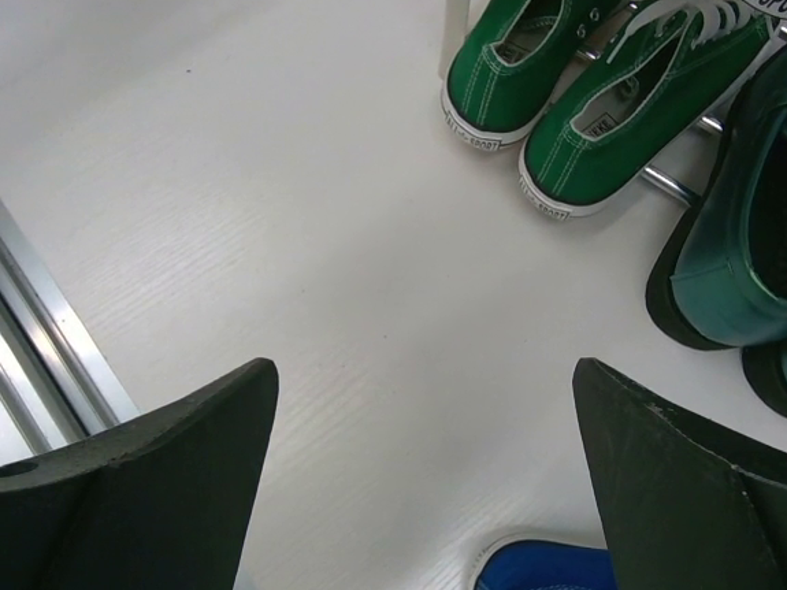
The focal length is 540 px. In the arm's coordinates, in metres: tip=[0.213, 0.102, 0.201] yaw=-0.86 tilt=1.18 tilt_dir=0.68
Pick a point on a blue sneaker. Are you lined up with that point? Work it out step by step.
Blue sneaker: at (530, 581)
Spot straight below the gripper: (404, 426)
Gap right in the image ≈ 0.060 m
Gap up in the image ≈ -0.078 m
Image right, in the arm's axes = (cos(yaw), sin(yaw)) = (cos(-0.86), sin(-0.86)) = (0.652, -0.758)
Image up, in the arm's axes = (-sin(yaw), cos(yaw)) = (0.758, 0.652)
Move = gap right * image right + gap up * image up = 0.060 * (0.652, -0.758) + (-0.078) * (0.758, 0.652) = (-0.020, -0.096) m
New position = tip + move = (0.213, 0.102) + (-0.020, -0.096) = (0.193, 0.006) m
Distance to move = sqrt((-0.020)^2 + (-0.096)^2) = 0.098 m
Lined up (within 0.02 m)? 0.098 >= 0.02, so no
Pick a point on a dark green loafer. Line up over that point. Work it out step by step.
Dark green loafer: at (776, 242)
Spot straight below the gripper: (404, 426)
Gap right in the image ≈ 0.221 m
Gap up in the image ≈ 0.104 m
Image right, in the arm's axes = (cos(yaw), sin(yaw)) = (cos(-0.86), sin(-0.86)) = (0.652, -0.758)
Image up, in the arm's axes = (-sin(yaw), cos(yaw)) = (0.758, 0.652)
Move = gap right * image right + gap up * image up = 0.221 * (0.652, -0.758) + 0.104 * (0.758, 0.652) = (0.223, -0.100) m
New position = tip + move = (0.213, 0.102) + (0.223, -0.100) = (0.436, 0.002) m
Distance to move = sqrt(0.223^2 + (-0.100)^2) = 0.244 m
Lined up before the move (within 0.02 m)? 0.244 >= 0.02, so no
